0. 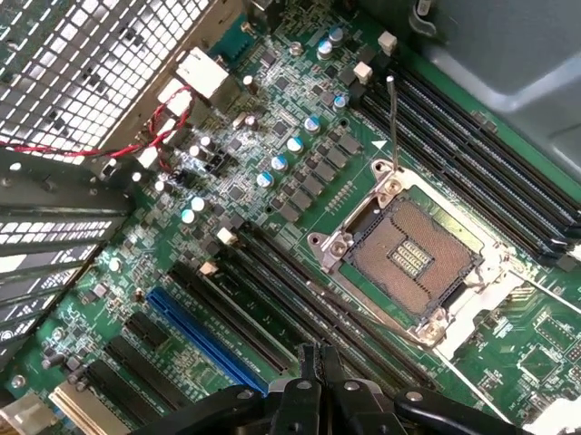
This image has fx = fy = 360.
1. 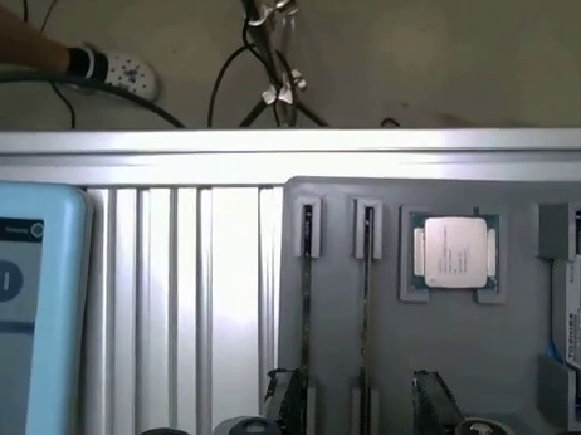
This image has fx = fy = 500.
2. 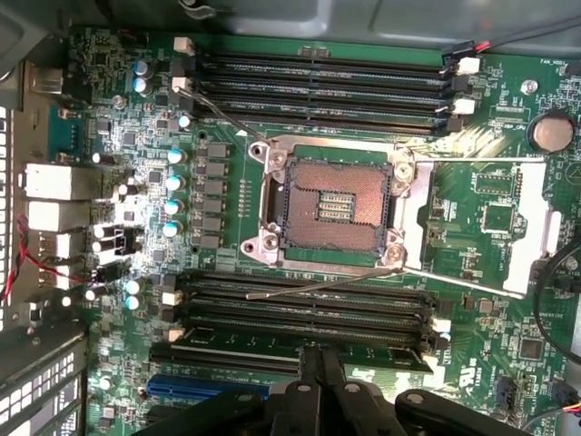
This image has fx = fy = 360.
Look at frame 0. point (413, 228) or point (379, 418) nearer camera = point (379, 418)
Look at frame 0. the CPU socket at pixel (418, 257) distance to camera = 203 mm
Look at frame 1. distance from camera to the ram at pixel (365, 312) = 303 mm
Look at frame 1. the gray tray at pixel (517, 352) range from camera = 302 mm
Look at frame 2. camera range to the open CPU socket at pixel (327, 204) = 204 mm
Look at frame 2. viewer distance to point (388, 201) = 201 mm
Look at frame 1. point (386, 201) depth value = 306 mm
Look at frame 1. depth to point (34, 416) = 286 mm
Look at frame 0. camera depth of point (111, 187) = 209 mm
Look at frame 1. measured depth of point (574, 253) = 267 mm
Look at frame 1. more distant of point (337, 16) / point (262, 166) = point (337, 16)
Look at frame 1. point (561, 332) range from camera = 282 mm
